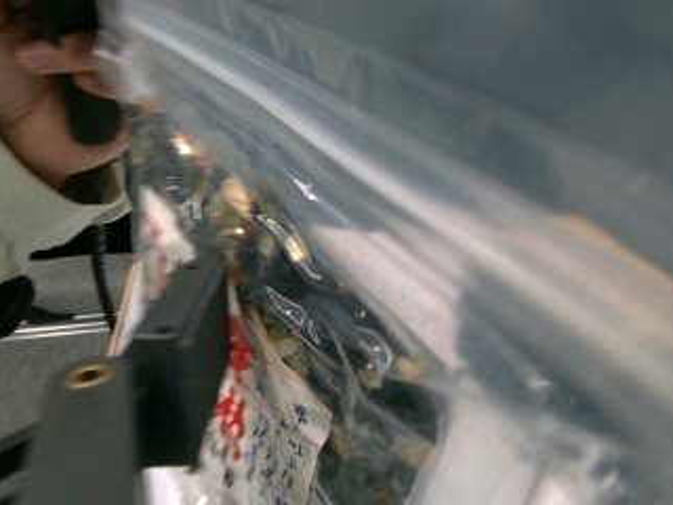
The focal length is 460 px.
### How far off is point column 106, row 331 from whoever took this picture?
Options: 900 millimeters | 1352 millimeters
1352 millimeters

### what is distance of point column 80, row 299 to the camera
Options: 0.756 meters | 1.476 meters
1.476 meters

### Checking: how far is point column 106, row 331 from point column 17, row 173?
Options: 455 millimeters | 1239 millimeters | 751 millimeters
1239 millimeters

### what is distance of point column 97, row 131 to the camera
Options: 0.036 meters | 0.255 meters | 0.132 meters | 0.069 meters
0.255 meters

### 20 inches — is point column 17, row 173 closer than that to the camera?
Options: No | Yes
Yes

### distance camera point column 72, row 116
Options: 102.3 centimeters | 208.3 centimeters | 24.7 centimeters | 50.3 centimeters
24.7 centimeters

